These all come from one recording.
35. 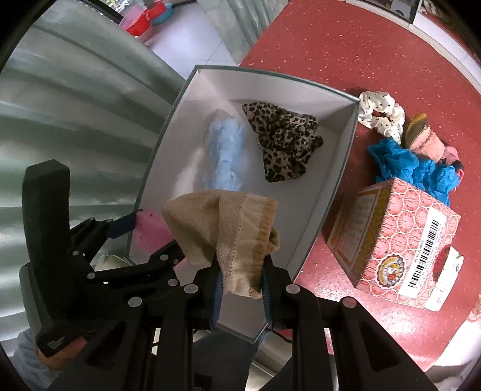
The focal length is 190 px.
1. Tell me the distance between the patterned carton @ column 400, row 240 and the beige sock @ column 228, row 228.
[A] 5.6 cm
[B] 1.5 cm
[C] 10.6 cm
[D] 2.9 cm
C
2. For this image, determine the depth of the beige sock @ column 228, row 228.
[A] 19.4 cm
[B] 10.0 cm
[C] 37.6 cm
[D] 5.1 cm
B
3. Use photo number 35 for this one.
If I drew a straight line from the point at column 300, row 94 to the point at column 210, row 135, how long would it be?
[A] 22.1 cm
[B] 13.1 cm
B
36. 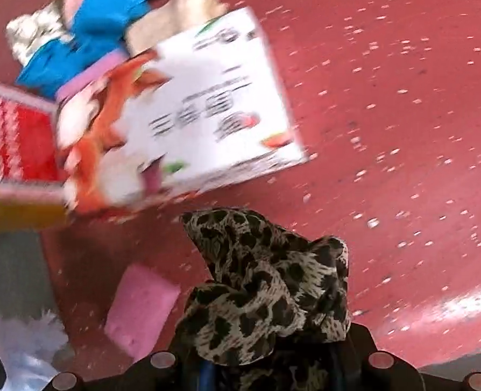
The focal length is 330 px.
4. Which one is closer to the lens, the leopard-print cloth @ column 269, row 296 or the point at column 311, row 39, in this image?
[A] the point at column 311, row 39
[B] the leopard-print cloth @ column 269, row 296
B
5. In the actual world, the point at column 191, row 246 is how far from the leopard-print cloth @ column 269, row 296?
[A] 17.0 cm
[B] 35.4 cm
A
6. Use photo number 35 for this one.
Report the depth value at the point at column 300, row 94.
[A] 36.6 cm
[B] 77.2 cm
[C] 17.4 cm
C
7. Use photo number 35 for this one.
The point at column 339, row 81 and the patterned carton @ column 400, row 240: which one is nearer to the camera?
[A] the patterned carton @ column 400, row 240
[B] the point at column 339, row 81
A
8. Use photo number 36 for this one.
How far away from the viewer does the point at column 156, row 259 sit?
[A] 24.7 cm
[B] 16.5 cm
A
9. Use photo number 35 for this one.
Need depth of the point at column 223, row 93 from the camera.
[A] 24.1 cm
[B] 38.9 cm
A
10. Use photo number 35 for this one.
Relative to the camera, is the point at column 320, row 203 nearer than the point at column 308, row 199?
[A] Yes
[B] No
A
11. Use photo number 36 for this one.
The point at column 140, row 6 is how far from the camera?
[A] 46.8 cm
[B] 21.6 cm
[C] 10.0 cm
B
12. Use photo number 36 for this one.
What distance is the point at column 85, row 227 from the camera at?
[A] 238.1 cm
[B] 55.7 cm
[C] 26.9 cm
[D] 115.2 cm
C
